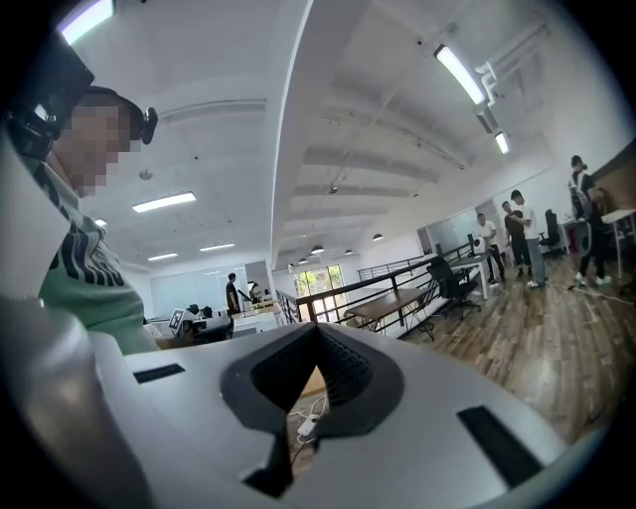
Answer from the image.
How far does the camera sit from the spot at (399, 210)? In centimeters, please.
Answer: Looks like 609.0 centimeters.
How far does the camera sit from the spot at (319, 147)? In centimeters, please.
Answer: Looks like 265.2 centimeters.
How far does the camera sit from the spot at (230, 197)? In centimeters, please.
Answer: Looks like 346.5 centimeters.
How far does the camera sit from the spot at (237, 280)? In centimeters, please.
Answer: Looks like 549.3 centimeters.
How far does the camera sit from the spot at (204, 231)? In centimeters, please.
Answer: Looks like 465.0 centimeters.
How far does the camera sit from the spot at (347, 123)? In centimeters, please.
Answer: Looks like 191.3 centimeters.
